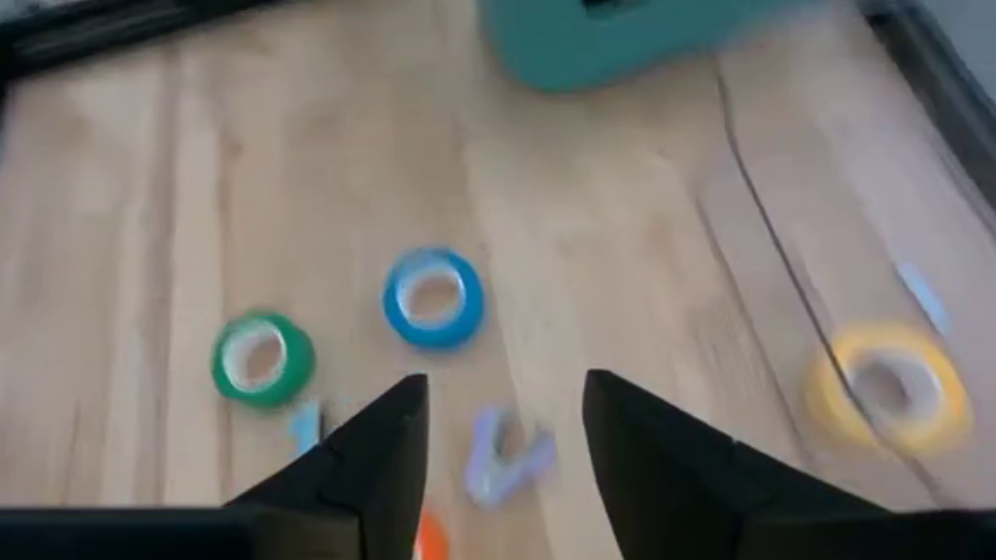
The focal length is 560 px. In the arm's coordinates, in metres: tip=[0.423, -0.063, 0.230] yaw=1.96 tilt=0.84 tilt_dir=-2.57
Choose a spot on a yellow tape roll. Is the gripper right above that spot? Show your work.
Yellow tape roll: at (933, 422)
Going straight down, the gripper lands at: (550, 510)
Gap right in the picture ≈ 0.189 m
Gap up in the picture ≈ 0.034 m
Picture right, in the arm's axes = (cos(yaw), sin(yaw)) = (cos(1.96), sin(1.96)) = (-0.379, 0.925)
Picture up, in the arm's axes = (-sin(yaw), cos(yaw)) = (-0.925, -0.379)
Move = gap right * picture right + gap up * picture up = 0.189 * (-0.379, 0.925) + 0.034 * (-0.925, -0.379) = (-0.103, 0.162) m
Target = tip + move = (0.423, -0.063) + (-0.103, 0.162) = (0.320, 0.099) m
Distance to move = sqrt((-0.103)^2 + 0.162^2) = 0.192 m
Lined up (within 0.02 m)? 0.192 >= 0.02, so no
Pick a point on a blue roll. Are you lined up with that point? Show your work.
Blue roll: at (443, 332)
Going straight down, the gripper lands at: (550, 510)
Gap right in the picture ≈ -0.056 m
Gap up in the picture ≈ 0.100 m
Picture right, in the arm's axes = (cos(yaw), sin(yaw)) = (cos(1.96), sin(1.96)) = (-0.379, 0.925)
Picture up, in the arm's axes = (-sin(yaw), cos(yaw)) = (-0.925, -0.379)
Move = gap right * picture right + gap up * picture up = -0.056 * (-0.379, 0.925) + 0.100 * (-0.925, -0.379) = (-0.071, -0.090) m
Target = tip + move = (0.423, -0.063) + (-0.071, -0.090) = (0.352, -0.153) m
Distance to move = sqrt((-0.071)^2 + (-0.090)^2) = 0.115 m
Lined up (within 0.02 m)? 0.115 >= 0.02, so no
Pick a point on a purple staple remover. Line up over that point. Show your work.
Purple staple remover: at (496, 475)
Going straight down, the gripper lands at: (550, 510)
Gap right in the picture ≈ -0.029 m
Gap up in the picture ≈ 0.017 m
Picture right, in the arm's axes = (cos(yaw), sin(yaw)) = (cos(1.96), sin(1.96)) = (-0.379, 0.925)
Picture up, in the arm's axes = (-sin(yaw), cos(yaw)) = (-0.925, -0.379)
Move = gap right * picture right + gap up * picture up = -0.029 * (-0.379, 0.925) + 0.017 * (-0.925, -0.379) = (-0.005, -0.033) m
Target = tip + move = (0.423, -0.063) + (-0.005, -0.033) = (0.418, -0.096) m
Distance to move = sqrt((-0.005)^2 + (-0.033)^2) = 0.033 m
Already lined up (within 0.02 m)? 0.033 >= 0.02, so no
